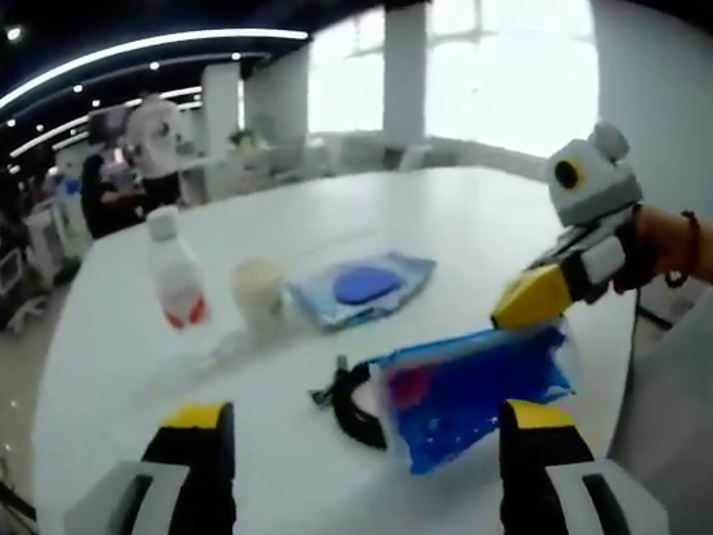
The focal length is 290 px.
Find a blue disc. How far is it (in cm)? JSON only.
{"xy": [360, 284], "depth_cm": 41.8}
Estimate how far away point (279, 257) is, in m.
0.520
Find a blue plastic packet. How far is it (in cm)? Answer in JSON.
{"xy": [442, 391], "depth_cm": 12.8}
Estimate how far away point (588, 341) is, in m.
0.314
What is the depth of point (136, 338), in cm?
30.5
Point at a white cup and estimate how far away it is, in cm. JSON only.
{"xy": [258, 277], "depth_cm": 30.9}
